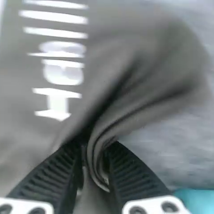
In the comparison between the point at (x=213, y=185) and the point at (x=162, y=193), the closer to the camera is the point at (x=162, y=193).
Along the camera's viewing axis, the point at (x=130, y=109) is 132 millimeters out.
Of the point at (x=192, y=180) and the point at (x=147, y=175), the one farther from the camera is the point at (x=192, y=180).
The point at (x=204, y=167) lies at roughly 144 millimeters from the camera.
